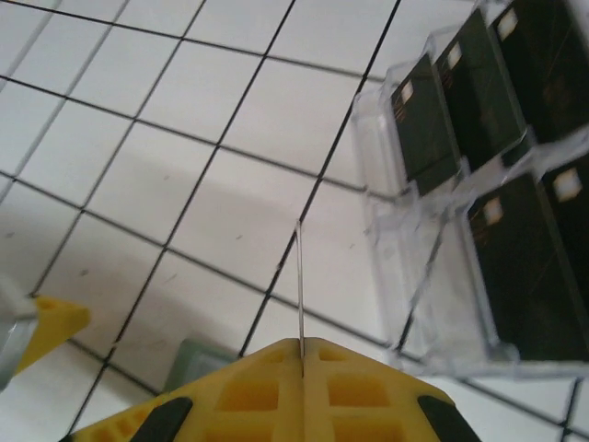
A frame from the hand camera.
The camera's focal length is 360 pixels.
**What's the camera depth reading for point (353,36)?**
12.8 inches

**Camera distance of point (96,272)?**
12.3 inches

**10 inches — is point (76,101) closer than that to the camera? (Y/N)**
N

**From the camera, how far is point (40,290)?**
12.6 inches

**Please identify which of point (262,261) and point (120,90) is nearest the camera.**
point (262,261)

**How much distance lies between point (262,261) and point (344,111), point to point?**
5.6 inches

